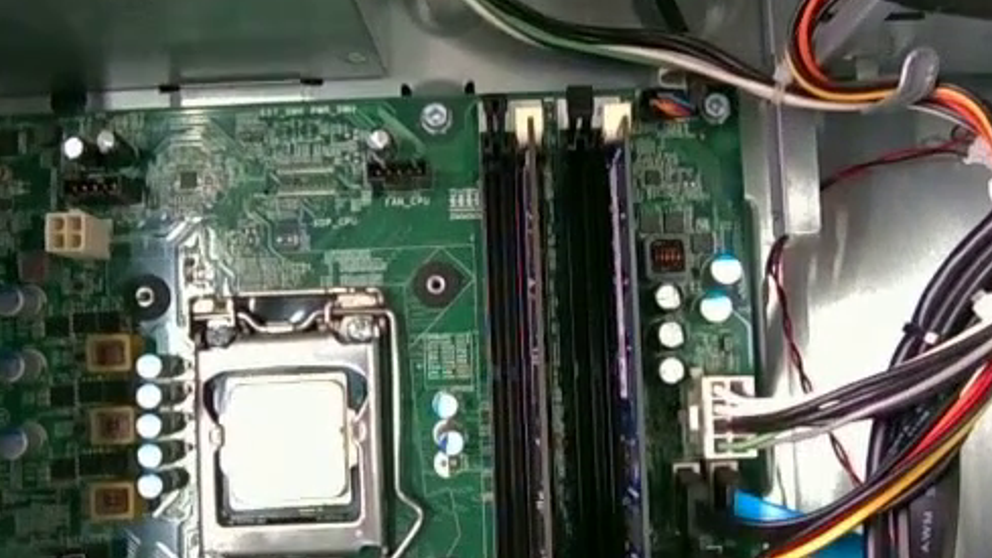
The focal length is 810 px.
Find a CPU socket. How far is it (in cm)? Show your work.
Position in the image: (297, 398)
Opposite edges: (198, 439), (397, 430)
Span in the image = sqrt((397 - 198)^2 + (439 - 430)^2) = 199 px
Actual span: about 4.9 cm
Depth = focal length * actual span / span in the image = 810 * 4.9 / 199 = 19.9 cm
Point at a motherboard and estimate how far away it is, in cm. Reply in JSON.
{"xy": [234, 463], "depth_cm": 19.9}
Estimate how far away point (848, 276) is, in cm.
22.1
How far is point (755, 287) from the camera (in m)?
0.216
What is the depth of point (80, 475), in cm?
20.4
